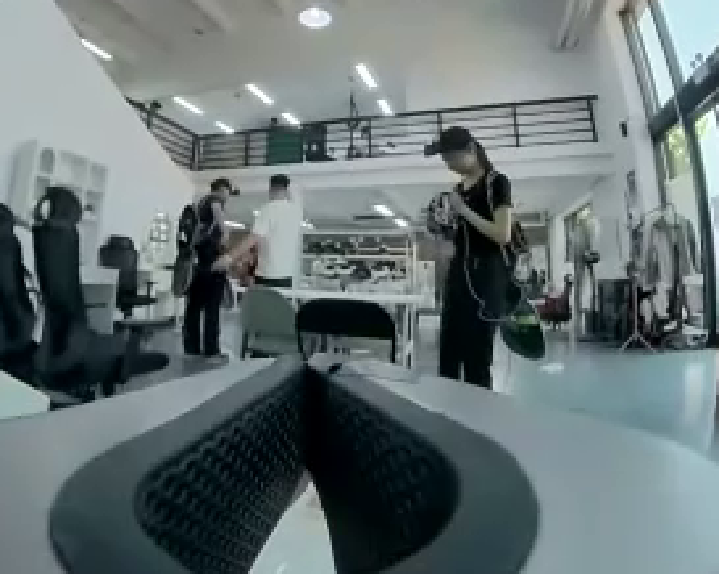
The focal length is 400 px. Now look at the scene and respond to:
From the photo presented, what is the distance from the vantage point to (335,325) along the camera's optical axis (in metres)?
1.715

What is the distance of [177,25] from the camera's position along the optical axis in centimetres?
598.3

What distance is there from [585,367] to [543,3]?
550.6cm

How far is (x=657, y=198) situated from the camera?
14.215ft

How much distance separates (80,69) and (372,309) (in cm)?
388.4

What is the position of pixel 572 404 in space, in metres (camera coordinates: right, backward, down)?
(1.415, -2.649, 0.836)

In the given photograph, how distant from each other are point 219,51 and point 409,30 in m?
3.748

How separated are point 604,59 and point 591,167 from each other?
1603 mm

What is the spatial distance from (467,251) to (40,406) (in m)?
1.773

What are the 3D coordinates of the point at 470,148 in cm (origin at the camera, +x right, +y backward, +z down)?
(55.5, -184.2, -64.8)

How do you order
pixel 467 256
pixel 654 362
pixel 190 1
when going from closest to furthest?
pixel 467 256 → pixel 654 362 → pixel 190 1

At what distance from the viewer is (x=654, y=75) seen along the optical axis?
4022 mm

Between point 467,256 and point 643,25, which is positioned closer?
point 467,256

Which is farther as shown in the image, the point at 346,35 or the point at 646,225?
the point at 346,35

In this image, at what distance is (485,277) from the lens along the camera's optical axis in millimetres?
1911

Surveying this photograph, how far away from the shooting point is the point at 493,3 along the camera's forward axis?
5.422 metres

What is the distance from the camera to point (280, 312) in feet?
6.922

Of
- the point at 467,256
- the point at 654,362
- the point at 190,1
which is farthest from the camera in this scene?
the point at 190,1

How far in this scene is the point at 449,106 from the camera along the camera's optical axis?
5972 millimetres

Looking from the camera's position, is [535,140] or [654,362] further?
[535,140]

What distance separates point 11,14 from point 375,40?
18.379 feet

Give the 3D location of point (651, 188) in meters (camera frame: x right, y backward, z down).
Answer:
(3.647, -4.348, -0.982)

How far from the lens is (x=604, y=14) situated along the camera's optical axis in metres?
4.350
